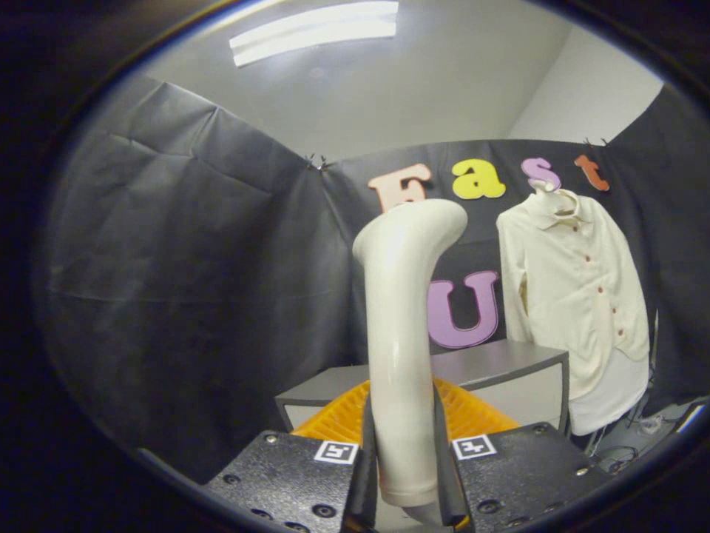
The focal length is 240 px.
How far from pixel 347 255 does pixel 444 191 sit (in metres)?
0.497

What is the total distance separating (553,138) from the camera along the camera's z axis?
1.234 metres

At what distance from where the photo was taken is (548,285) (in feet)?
1.369

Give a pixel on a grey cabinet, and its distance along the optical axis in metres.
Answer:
(511, 367), 0.295 metres

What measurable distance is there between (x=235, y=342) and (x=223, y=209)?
0.361 m

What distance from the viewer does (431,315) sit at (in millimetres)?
828

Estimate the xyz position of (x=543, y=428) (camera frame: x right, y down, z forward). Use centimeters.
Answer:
(6.3, 6.8, 4.7)

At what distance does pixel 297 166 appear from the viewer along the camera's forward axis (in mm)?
918

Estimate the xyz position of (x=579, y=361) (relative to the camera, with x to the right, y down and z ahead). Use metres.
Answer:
(0.484, 0.246, 0.321)

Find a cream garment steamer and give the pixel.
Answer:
[403,326]

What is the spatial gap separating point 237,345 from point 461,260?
778 millimetres

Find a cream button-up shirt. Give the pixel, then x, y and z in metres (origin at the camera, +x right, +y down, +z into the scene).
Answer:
[576,289], at (0.509, 0.056, 0.388)

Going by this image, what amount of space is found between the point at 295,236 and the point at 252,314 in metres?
0.341

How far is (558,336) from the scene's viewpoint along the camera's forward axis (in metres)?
0.363

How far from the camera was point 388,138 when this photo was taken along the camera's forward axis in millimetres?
2062

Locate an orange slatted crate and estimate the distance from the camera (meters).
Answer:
[477, 414], 0.078 meters

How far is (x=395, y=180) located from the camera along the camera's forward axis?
0.966 meters

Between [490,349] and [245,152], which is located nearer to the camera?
[490,349]

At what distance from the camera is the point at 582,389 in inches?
11.52

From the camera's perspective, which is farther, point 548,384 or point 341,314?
point 341,314

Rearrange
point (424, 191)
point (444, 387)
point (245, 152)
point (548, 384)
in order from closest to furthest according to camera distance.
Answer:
point (444, 387) < point (548, 384) < point (245, 152) < point (424, 191)
